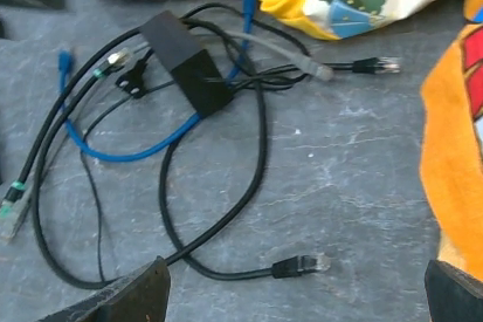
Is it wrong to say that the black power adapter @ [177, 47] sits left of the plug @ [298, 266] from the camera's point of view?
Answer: no
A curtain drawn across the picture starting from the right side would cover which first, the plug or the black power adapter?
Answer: the plug
